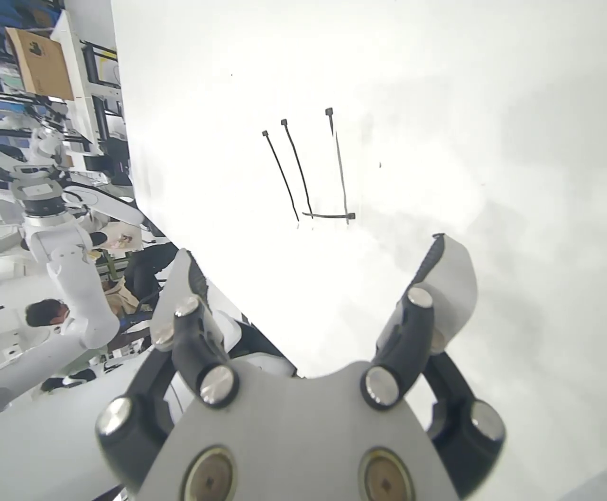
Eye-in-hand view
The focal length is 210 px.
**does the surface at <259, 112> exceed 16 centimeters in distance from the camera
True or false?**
true

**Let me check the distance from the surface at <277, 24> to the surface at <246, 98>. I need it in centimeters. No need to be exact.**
8 centimeters

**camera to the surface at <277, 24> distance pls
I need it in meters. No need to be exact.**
0.21 meters

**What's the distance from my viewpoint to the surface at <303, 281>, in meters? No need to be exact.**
0.27 meters

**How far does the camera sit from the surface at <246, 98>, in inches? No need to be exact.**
11 inches

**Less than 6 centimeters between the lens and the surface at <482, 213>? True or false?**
false

